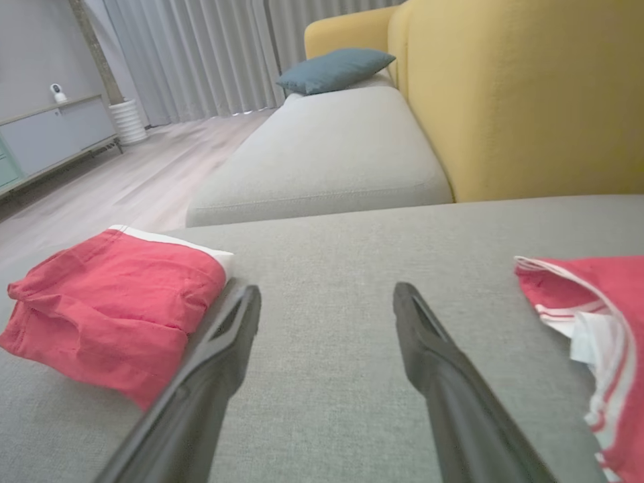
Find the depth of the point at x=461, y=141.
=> 60.3 centimetres
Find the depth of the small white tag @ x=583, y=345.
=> 20.0 centimetres
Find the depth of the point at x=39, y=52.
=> 263.6 centimetres
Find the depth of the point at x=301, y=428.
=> 20.7 centimetres
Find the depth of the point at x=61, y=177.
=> 264.3 centimetres
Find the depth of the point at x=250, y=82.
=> 363.9 centimetres
